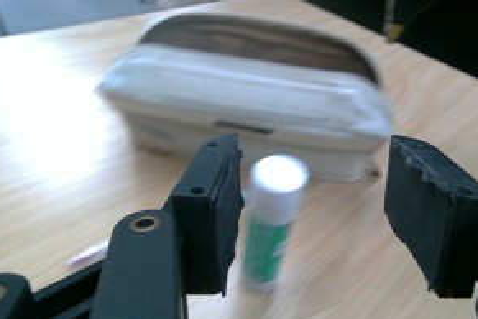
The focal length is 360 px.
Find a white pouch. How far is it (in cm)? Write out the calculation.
Position in the image: (219, 74)
Endpoints: (110, 69), (392, 115)
Size in the image = √((392 − 110)² + (115 − 69)²) = 286 px
Physical size ≈ 19.0 cm
Depth = focal length × physical size ÷ size in the image = 360 × 19.0 ÷ 286 = 23.9 cm
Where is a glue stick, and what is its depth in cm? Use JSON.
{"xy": [280, 175], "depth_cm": 17.2}
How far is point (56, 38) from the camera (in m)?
0.442
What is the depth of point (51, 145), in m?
0.299
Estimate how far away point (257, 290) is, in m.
0.224
